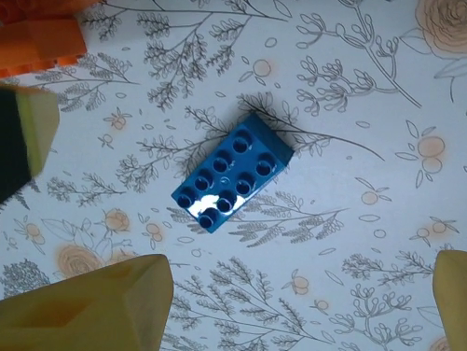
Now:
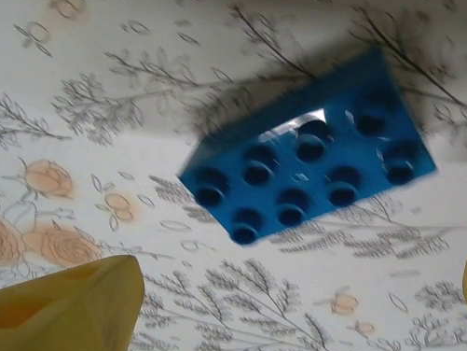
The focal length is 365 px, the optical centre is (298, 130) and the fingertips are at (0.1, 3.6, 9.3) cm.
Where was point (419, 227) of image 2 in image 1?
[320, 214]
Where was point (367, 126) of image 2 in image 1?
[241, 148]
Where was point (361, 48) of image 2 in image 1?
[246, 114]
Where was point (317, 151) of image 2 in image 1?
[224, 165]
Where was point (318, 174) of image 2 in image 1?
[231, 178]
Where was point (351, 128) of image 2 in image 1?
[233, 150]
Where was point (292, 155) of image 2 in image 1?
[214, 170]
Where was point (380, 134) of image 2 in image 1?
[247, 151]
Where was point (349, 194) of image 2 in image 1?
[246, 186]
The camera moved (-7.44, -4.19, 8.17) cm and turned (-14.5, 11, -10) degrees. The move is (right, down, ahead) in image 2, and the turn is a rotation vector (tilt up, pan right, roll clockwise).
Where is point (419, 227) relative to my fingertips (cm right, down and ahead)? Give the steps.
Match in image 1: (320, 214)
Lens distortion: small
Corrected for the turn = (320, 214) rotated by (14.5, -11, 10) degrees = (243, 117)
Shift in x = 243 − 419 = -176 px
Pixels from centre = 243 − 298 = -55 px
Depth = (focal length × move right − pixels from centre × move ahead) / shift = (365 × (-7.44) − (-55) × 8.17) / (-176) = (-2715.6 − (-449.35)) / (-176) = -2266.25 / (-176) = 12.9 cm
Right of the camera = (x − centre x) × depth / focal length = (419 − 298) × 12.9 / 365 = 4.3 cm
Down from the camera = (y − centre y) × depth / focal length = (227 − 130) × 12.9 / 365 = 3.4 cm
From the fingertips = (right, down, depth) − fingertips = (4.3, 3.4, 12.9) − (0.1, 3.6, 9.3) = (4.2, -0.2, 3.6) cm
Between the fingers? no
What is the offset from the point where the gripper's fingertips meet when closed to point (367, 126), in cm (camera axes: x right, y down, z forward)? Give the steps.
Match in image 1: (241, 148)
Lens distortion: small
Corrected for the turn = (241, 148) rotated by (14.5, -11, 10) degrees = (170, 36)
Shift in x = 170 − 367 = -197 px
Pixels from centre = 170 − 298 = -128 px
Depth = (focal length × move right − pixels from centre × move ahead) / shift = (365 × (-7.44) − (-128) × 8.17) / (-197) = (-2715.6 − (-1045.76)) / (-197) = -1669.84 / (-197) = 8.5 cm
Right of the camera = (x − centre x) × depth / focal length = (367 − 298) × 8.5 / 365 = 1.6 cm
Down from the camera = (y − centre y) × depth / focal length = (126 − 130) × 8.5 / 365 = -0.1 cm
From the fingertips = (right, down, depth) − fingertips = (1.6, -0.1, 8.5) − (0.1, 3.6, 9.3) = (1.5, -3.7, -0.8) cm
Between the fingers? no
